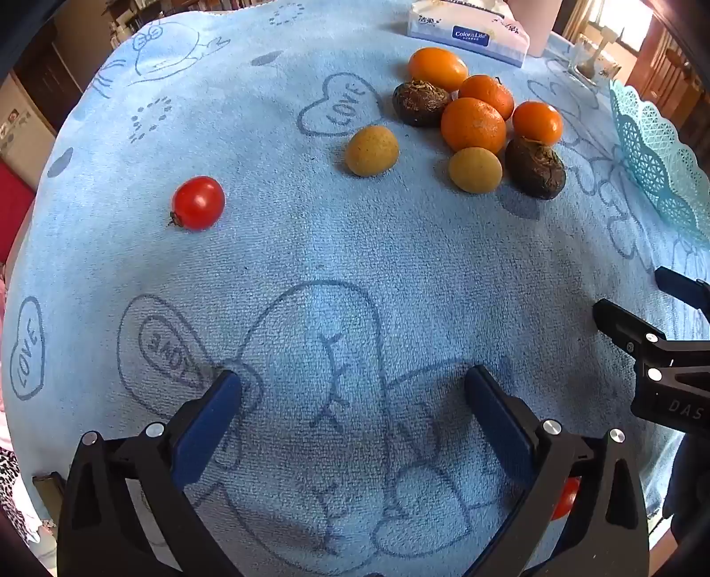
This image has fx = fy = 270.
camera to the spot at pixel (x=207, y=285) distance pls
10.4 centimeters

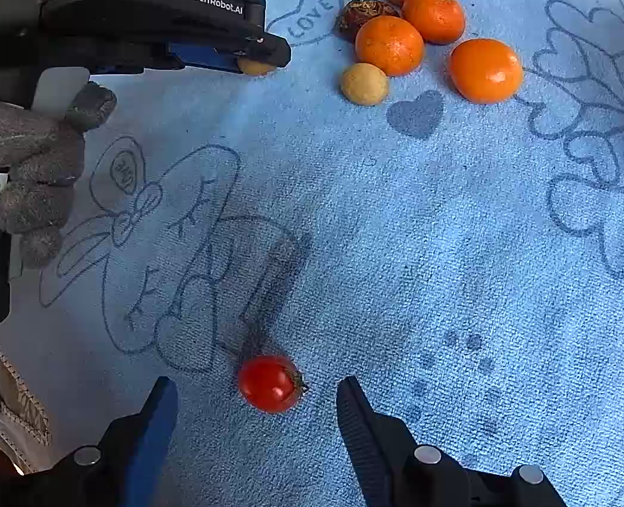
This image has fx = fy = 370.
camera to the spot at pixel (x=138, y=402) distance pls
18.3 centimeters

